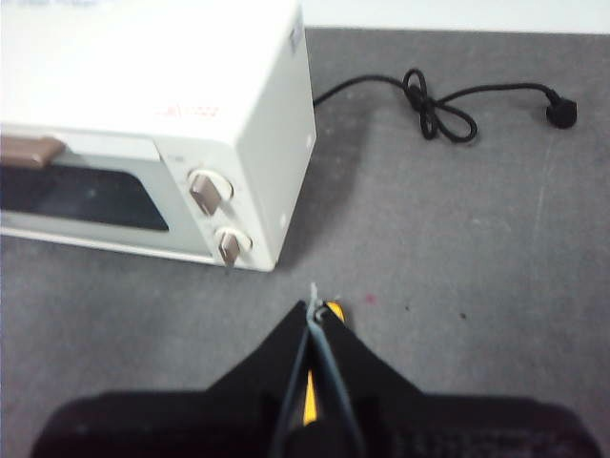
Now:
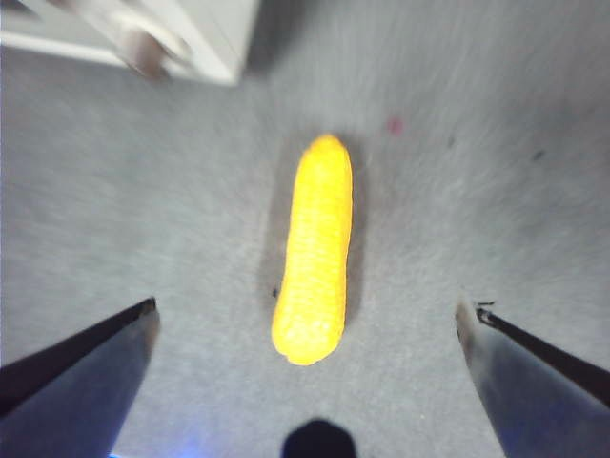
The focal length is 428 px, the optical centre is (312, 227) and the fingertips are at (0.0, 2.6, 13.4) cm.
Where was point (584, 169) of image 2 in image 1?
[493, 324]
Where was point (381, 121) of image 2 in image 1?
[362, 297]
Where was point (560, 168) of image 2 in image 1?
[477, 324]
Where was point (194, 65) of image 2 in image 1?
[251, 258]
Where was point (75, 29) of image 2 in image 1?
[190, 239]
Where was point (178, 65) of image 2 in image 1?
[241, 259]
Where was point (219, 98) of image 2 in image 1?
[258, 284]
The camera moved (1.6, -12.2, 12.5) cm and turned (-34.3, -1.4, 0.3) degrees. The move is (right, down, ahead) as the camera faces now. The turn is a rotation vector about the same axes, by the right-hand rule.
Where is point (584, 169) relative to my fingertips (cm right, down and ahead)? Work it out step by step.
Match in image 1: (493, 324)
Lens distortion: small
Corrected for the turn = (493, 324) rotated by (34.3, 1.4, -0.3) degrees = (515, 57)
Shift in y = 57 - 169 = -112 px
Pixels from centre = 57 - 227 = -170 px
Depth = (focal length * move down - pixels from centre * move ahead) / shift = (428 * (-12.2) - (-170) * 12.5) / (-112) = (-5221.6 - (-2125)) / (-112) = -3096.6 / (-112) = 27.6 cm
Right of the camera = (x - centre x) * depth / focal length = (584 - 312) * 27.6 / 428 = 17.5 cm
Down from the camera = (y - centre y) * depth / focal length = (169 - 227) * 27.6 / 428 = -3.7 cm
Offset = (right, down, depth) - fingertips = (17.5, -3.7, 27.6) - (0.0, 2.6, 13.4) = (17.5, -6.3, 14.2) cm
Between the fingers? no
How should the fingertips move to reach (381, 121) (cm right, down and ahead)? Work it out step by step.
Match in image 1: (362, 297)
Lens distortion: small
Corrected for the turn = (362, 297) rotated by (34.3, 1.4, -0.3) degrees = (378, 27)
Shift in y = 27 - 121 = -94 px
Pixels from centre = 27 - 227 = -200 px
Depth = (focal length * move down - pixels from centre * move ahead) / shift = (428 * (-12.2) - (-200) * 12.5) / (-94) = (-5221.6 - (-2500)) / (-94) = -2721.6 / (-94) = 29.0 cm
Right of the camera = (x - centre x) * depth / focal length = (381 - 312) * 29.0 / 428 = 4.7 cm
Down from the camera = (y - centre y) * depth / focal length = (121 - 227) * 29.0 / 428 = -7.2 cm
Offset = (right, down, depth) - fingertips = (4.7, -7.2, 29.0) - (0.0, 2.6, 13.4) = (4.7, -9.8, 15.6) cm
Between the fingers? no
